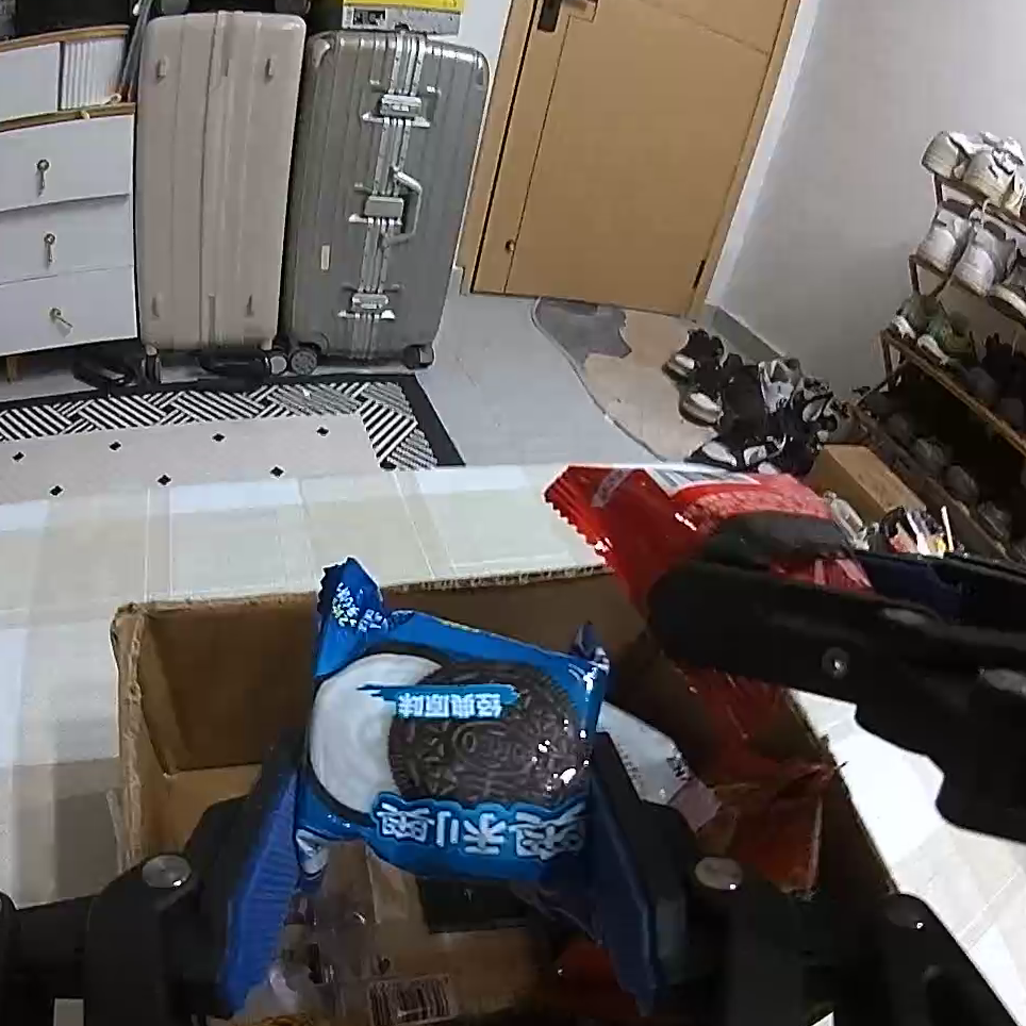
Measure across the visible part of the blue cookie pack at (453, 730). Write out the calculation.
True span ≈ 4.5 cm
Edges: (311, 715), (590, 745)
Apparent span = √((590 − 311)² + (745 − 715)²) = 281 px
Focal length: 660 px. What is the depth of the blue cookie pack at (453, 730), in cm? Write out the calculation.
Distance from the camera = focal length × true span / apparent span = 660 × 4.5 / 281 = 10.6 cm
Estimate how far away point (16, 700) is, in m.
0.26
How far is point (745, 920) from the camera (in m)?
0.06
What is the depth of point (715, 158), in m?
1.90
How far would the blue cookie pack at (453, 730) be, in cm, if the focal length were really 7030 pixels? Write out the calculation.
Distance from the camera = focal length × true span / apparent span = 7030 × 4.5 / 281 = 112.6 cm
